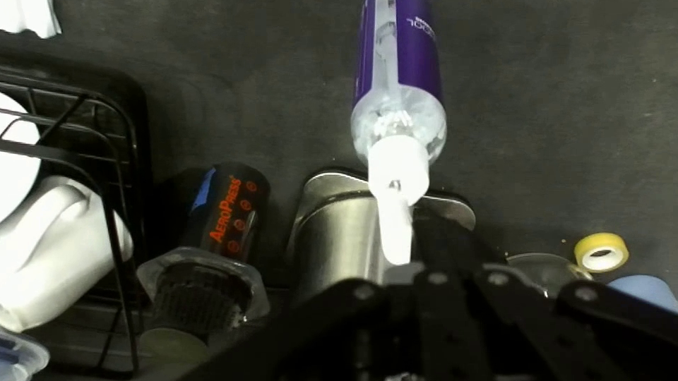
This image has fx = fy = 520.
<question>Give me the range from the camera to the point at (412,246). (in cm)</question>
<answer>15.8 cm</answer>
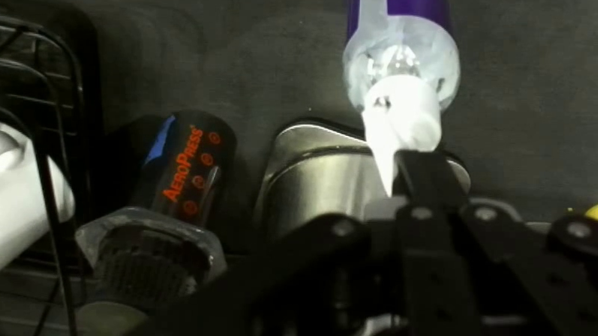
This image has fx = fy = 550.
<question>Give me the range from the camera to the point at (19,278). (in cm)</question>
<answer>55.0 cm</answer>
